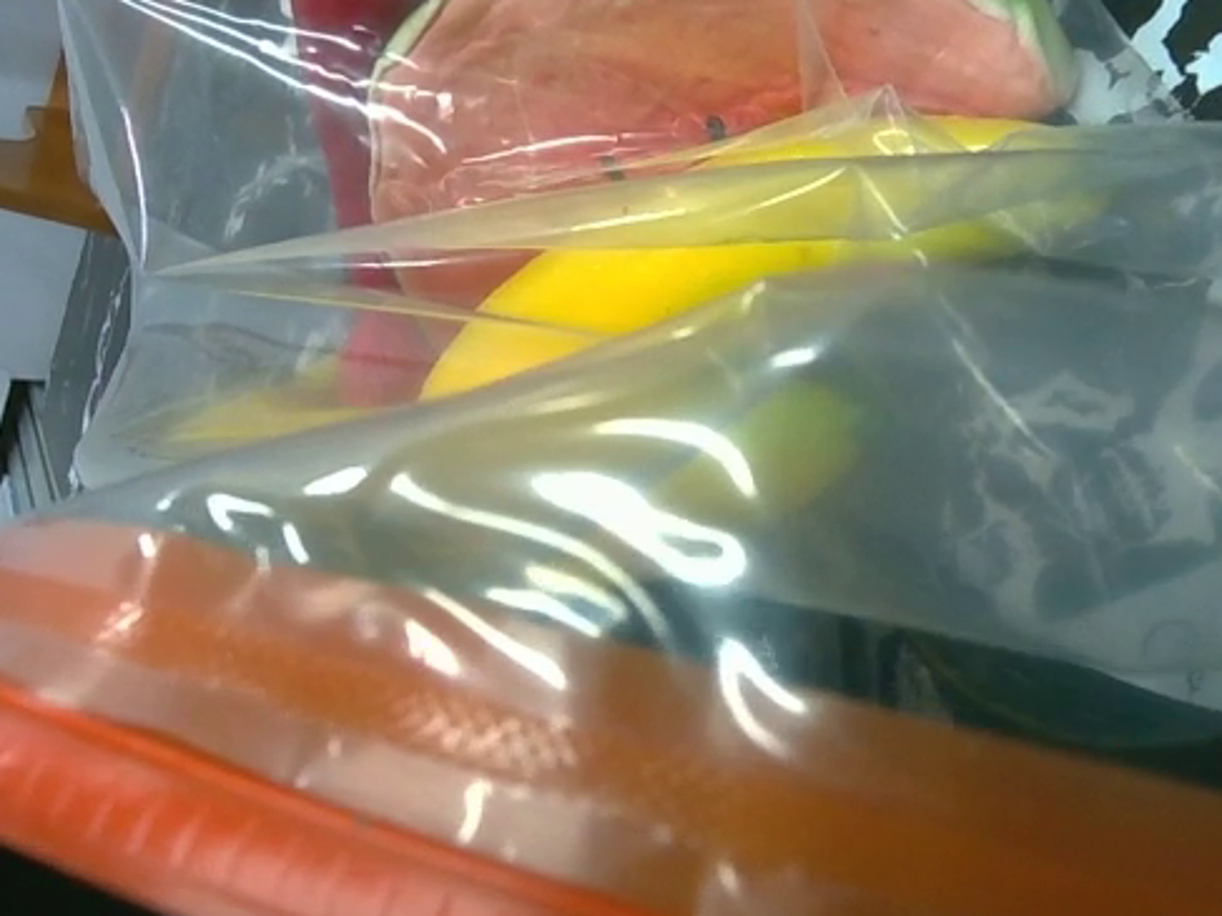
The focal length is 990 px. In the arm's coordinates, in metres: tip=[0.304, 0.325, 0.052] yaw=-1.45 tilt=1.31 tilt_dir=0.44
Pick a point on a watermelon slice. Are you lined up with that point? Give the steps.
Watermelon slice: pixel (613, 28)
Where the gripper would land if lowered vertically: (708, 545)
Gap right in the picture ~ 0.017 m (measured in the arm's xy plane; from this camera angle, the point appears left of the landing spot)
Gap up in the picture ~ 0.074 m
Picture right, in the arm's axes = (cos(yaw), sin(yaw)) = (cos(-1.45), sin(-1.45)) = (0.121, -0.993)
Picture up, in the arm's axes = (-sin(yaw), cos(yaw)) = (0.993, 0.121)
Move = gap right * picture right + gap up * picture up = 0.017 * (0.121, -0.993) + 0.074 * (0.993, 0.121) = (0.076, -0.008) m
Goal = tip + move = (0.304, 0.325) + (0.076, -0.008) = (0.380, 0.317) m
Distance to move = sqrt(0.076**2 + (-0.008)**2) = 0.076 m
Lined up (within 0.02 m)? 0.076 >= 0.02, so no
